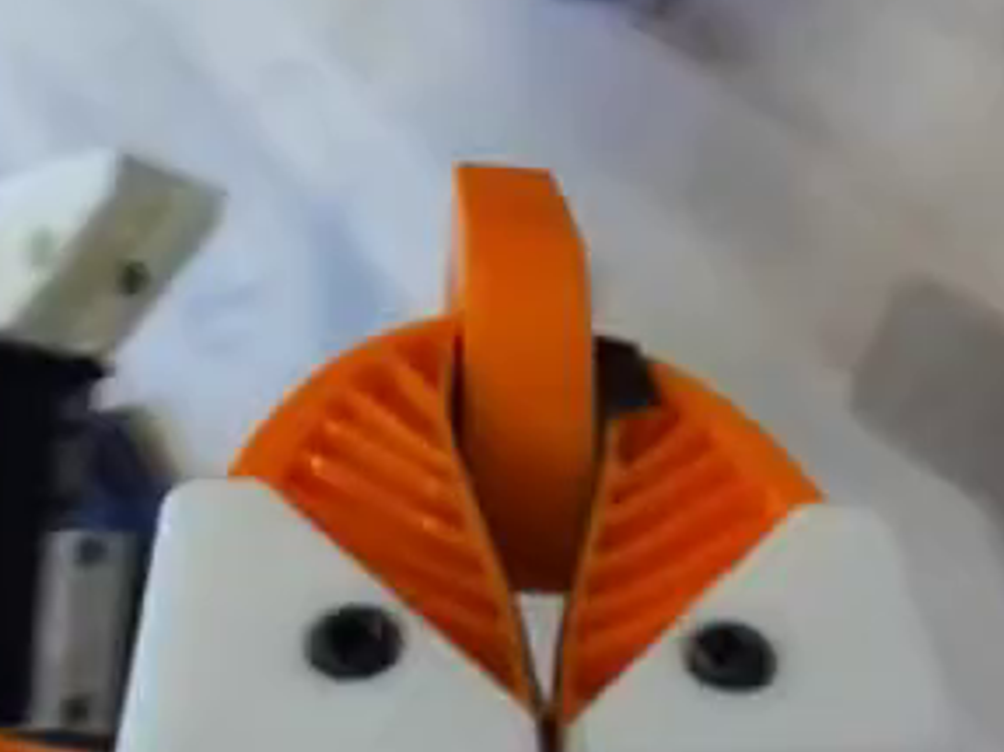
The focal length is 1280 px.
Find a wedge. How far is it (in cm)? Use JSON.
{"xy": [515, 376], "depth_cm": 17.9}
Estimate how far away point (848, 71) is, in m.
0.363
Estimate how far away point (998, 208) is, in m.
0.329
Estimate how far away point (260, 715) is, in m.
0.128
